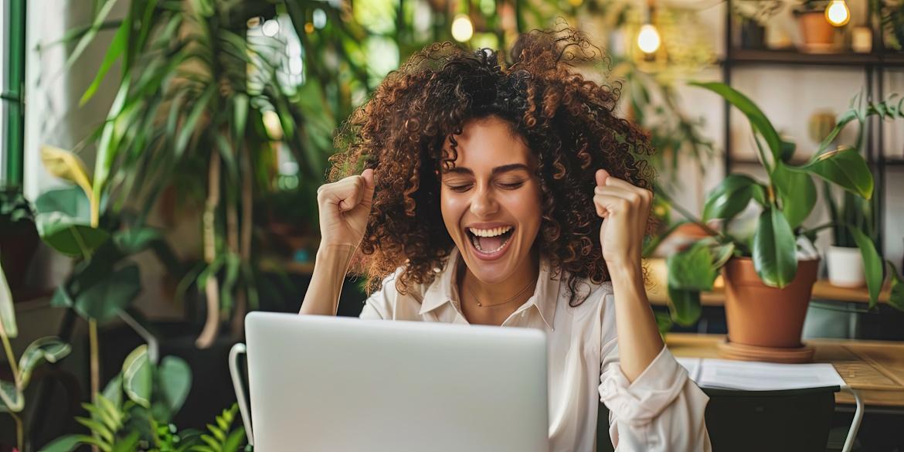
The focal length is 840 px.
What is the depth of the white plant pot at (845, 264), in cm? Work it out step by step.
Opposite edges: (845, 247), (845, 288)
Physical size ≈ 16.0 cm
Size in the image = 288 - 247 = 41 px
Depth = focal length * physical size / size in the image = 840 * 16.0 / 41 = 327.8 cm
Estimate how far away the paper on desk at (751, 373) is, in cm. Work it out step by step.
Opposite edges: (688, 372), (843, 380)
Physical size ≈ 33.9 cm
Size in the image = sqrt((843 - 688)^2 + (380 - 372)^2) = 155 px
Depth = focal length * physical size / size in the image = 840 * 33.9 / 155 = 183.7 cm
